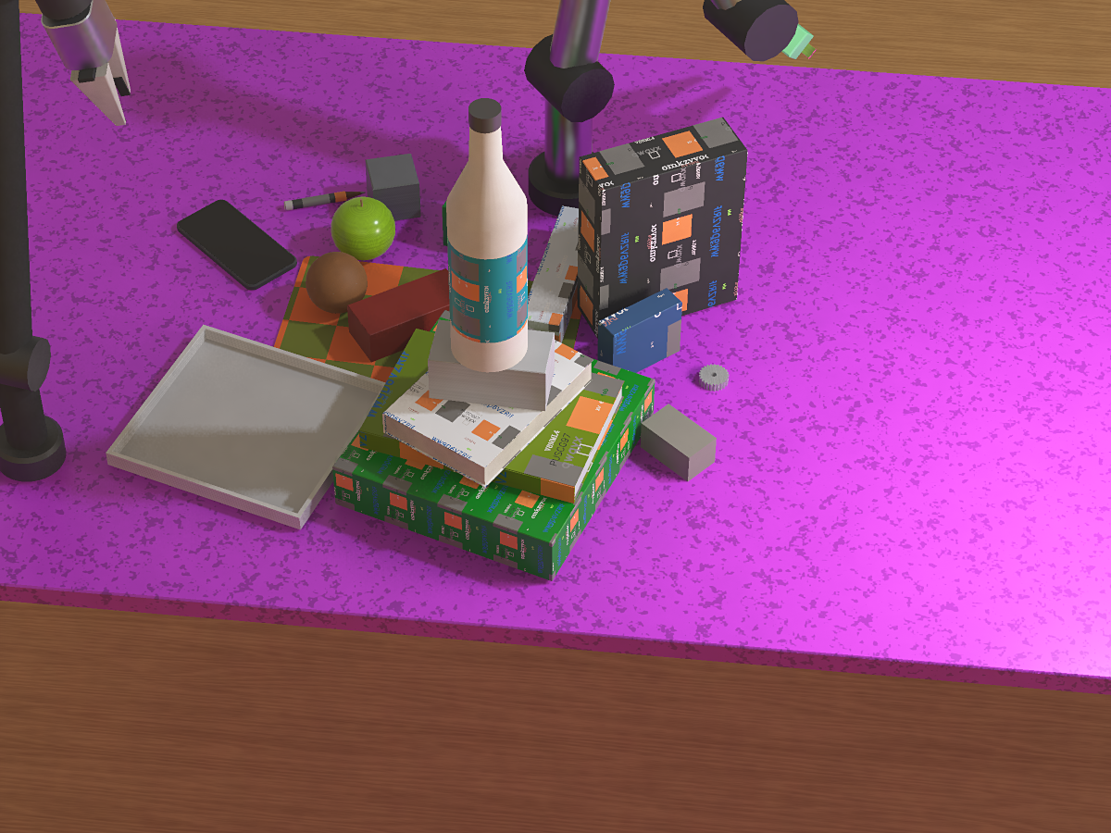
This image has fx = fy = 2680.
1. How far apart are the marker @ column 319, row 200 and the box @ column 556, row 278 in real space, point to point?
31 centimeters.
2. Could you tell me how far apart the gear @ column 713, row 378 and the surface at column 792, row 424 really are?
10 centimeters.
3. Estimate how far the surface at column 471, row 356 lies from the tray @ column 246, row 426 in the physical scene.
31 centimeters.
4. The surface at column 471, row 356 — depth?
261 centimeters.
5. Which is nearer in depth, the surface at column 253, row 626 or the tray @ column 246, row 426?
The tray @ column 246, row 426.
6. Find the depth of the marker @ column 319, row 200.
303 centimeters.
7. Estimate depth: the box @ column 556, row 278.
290 centimeters.
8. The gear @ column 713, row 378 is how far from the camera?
284 centimeters.
